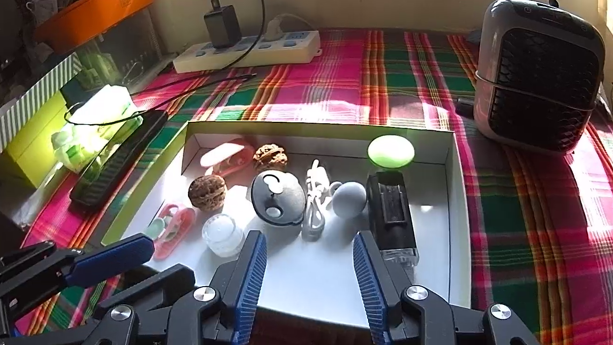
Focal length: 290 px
Operator: Give the green dome's coordinates in the camera frame, in cm, with axes x right, y down, z forward.
Robot: (5.9, -1.0, 19.6)
Operator: Relative to the camera, what is the 3D location of the small grey fan heater? Give three values in cm along the axes x right, y down, z forward.
Robot: (17.8, -7.2, 15.8)
